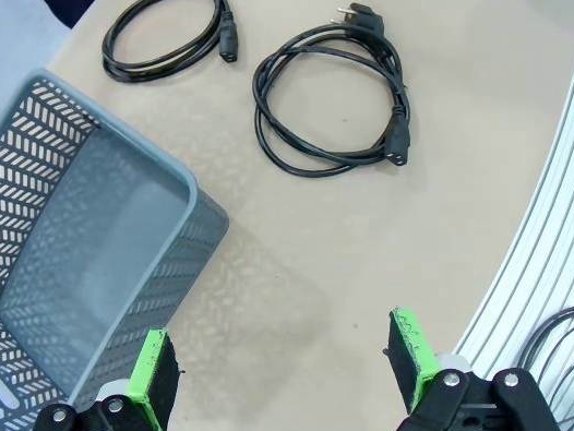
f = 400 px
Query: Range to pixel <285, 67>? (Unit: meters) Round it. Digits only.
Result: 0.40
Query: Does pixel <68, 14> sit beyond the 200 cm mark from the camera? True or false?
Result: False
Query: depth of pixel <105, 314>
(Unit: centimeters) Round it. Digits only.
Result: 38
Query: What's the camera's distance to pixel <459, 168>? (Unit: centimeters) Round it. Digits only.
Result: 36
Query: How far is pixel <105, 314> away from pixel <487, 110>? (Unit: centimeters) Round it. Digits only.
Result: 45
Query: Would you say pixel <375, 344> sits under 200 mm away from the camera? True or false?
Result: False
